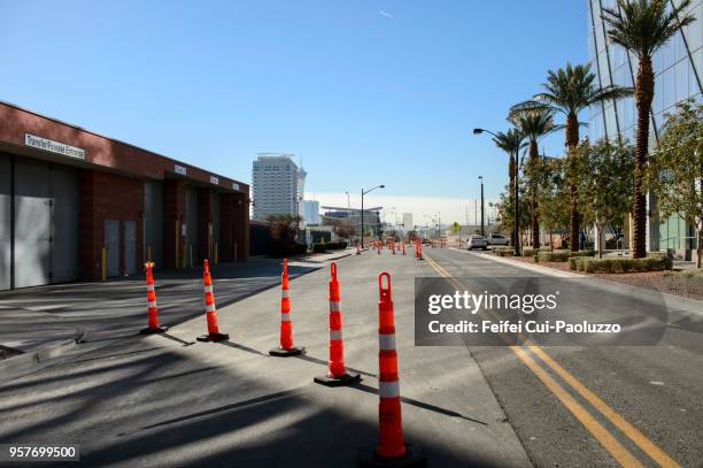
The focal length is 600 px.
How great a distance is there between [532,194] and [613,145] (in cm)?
1168

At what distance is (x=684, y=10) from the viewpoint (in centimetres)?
3394

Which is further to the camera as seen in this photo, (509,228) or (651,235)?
(509,228)

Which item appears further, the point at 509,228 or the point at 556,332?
the point at 509,228

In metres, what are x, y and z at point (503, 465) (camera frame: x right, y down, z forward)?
(1.04, 1.58, 4.13)

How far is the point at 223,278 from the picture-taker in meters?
24.0

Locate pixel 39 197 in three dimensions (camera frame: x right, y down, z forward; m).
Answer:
(-10.16, -1.20, 19.67)

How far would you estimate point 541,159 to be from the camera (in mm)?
38469

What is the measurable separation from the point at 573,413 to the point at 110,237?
21.5 metres

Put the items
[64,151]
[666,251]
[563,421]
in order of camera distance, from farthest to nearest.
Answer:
1. [666,251]
2. [64,151]
3. [563,421]

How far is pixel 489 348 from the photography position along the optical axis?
8.29 metres

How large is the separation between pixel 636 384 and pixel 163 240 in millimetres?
26453

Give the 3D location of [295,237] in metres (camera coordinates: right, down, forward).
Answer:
(-4.67, 0.29, 50.59)

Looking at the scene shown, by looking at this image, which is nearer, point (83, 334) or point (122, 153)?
point (83, 334)

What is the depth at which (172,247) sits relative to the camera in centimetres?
2964

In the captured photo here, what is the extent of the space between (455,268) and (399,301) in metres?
14.1

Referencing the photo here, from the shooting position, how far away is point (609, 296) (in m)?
15.4

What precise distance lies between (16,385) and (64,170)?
1617cm

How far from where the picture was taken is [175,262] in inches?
1168

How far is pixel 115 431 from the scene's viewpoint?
199 inches

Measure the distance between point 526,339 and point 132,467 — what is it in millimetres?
6206

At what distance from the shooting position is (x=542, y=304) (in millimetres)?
14109

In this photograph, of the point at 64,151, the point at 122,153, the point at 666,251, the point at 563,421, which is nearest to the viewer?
the point at 563,421
